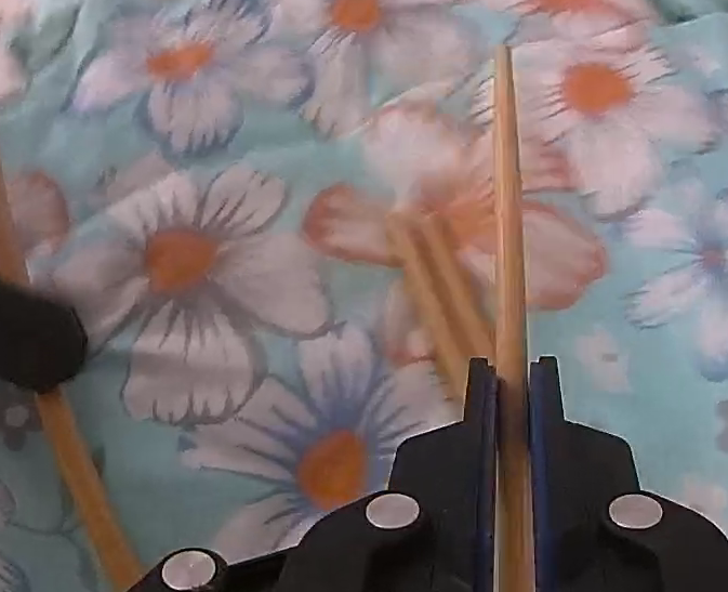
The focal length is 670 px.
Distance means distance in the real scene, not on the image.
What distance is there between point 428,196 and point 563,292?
0.043m

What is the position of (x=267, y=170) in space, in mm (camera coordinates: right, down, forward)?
(-27, -33, 177)

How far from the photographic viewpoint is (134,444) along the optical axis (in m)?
0.144

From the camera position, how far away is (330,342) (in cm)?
15.7

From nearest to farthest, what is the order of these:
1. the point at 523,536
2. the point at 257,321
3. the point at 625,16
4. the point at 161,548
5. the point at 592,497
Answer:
the point at 592,497 < the point at 523,536 < the point at 161,548 < the point at 257,321 < the point at 625,16

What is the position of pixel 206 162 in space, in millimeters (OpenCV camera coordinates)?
(-44, -35, 178)

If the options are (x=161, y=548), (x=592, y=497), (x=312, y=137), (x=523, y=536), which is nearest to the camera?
(x=592, y=497)

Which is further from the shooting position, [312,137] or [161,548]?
[312,137]

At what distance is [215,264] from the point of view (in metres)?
0.165

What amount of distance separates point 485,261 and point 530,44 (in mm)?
86

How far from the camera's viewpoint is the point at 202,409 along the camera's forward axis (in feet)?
0.487

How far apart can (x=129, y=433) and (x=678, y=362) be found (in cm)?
13.6

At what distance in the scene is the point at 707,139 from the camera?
184 mm

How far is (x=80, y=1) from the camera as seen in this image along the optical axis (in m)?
0.214

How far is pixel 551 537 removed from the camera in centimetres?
8.1

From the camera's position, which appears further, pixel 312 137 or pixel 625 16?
pixel 625 16

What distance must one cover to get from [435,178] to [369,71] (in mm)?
41

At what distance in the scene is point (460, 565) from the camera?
78 mm

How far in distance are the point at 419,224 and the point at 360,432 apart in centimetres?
5.4

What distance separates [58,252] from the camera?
16.5 cm

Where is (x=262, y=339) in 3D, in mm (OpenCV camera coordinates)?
(-24, 10, 157)

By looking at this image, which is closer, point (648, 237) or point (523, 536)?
point (523, 536)

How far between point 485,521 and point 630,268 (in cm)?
10.1
